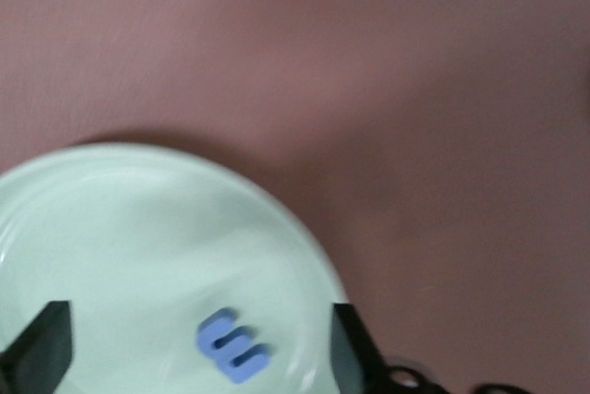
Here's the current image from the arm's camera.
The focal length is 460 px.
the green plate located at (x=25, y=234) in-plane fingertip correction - Left 0.089 m; up 0.020 m.
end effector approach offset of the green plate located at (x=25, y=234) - 0.059 m.
